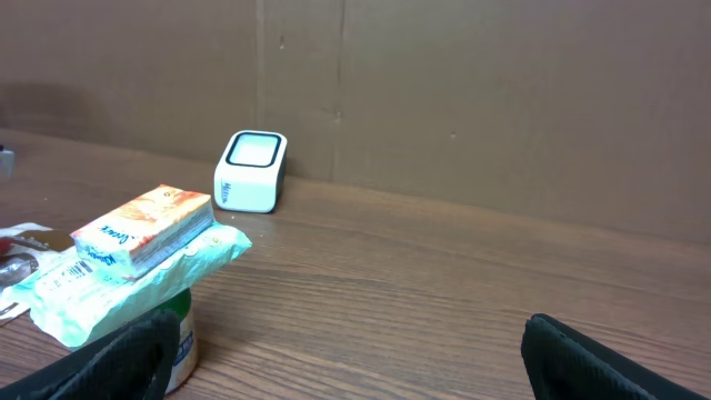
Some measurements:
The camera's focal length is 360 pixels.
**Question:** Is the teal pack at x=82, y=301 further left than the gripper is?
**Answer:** yes

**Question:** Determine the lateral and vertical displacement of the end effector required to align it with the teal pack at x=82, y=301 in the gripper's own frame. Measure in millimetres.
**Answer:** left 155 millimetres and down 68 millimetres

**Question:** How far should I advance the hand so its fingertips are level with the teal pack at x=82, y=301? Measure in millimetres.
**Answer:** 89 millimetres

